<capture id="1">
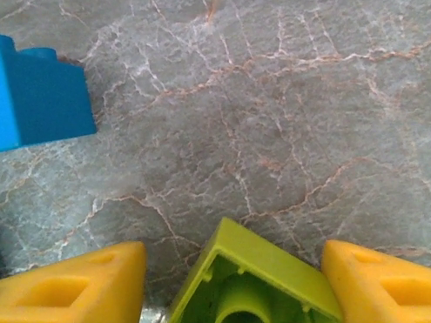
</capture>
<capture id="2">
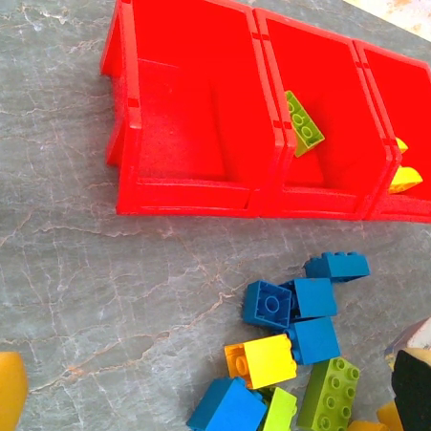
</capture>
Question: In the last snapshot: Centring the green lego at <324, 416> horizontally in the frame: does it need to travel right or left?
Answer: Left

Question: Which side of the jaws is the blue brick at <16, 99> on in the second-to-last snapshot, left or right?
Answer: Left

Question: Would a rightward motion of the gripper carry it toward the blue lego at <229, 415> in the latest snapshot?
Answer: Yes

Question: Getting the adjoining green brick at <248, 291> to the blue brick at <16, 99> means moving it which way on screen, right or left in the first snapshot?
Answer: Left

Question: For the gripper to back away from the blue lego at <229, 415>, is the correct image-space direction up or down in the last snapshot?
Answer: Up

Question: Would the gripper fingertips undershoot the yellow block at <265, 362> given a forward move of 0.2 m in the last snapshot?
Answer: No

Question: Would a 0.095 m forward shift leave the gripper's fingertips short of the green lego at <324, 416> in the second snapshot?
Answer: Yes

